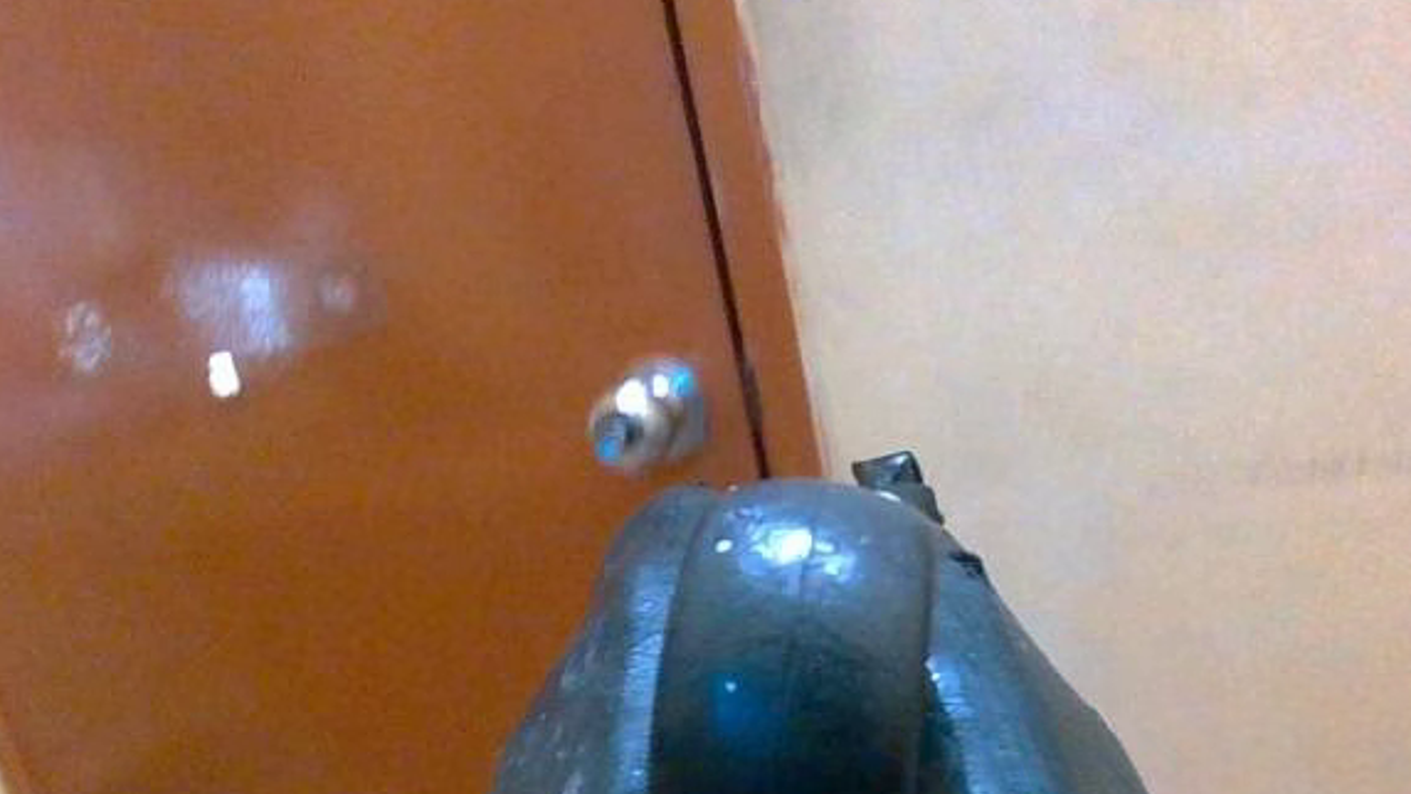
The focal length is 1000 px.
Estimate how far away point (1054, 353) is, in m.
0.479
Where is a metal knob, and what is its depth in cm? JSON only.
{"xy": [649, 417], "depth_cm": 53.8}
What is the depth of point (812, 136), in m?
0.508
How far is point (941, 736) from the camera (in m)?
0.061
